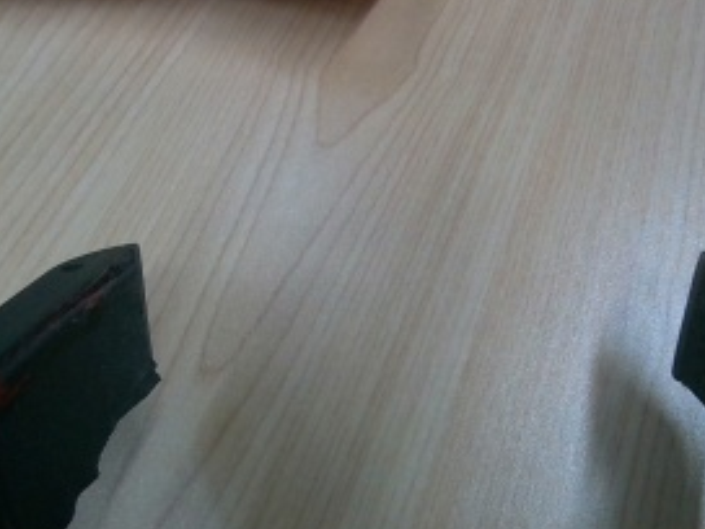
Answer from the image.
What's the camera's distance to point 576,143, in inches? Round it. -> 5
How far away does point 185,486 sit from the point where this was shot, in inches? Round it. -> 4
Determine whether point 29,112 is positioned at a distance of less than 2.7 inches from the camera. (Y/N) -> N
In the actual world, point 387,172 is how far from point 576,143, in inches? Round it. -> 2
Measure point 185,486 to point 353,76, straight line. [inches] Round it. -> 4
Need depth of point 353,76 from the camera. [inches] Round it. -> 6
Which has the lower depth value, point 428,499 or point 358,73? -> point 428,499
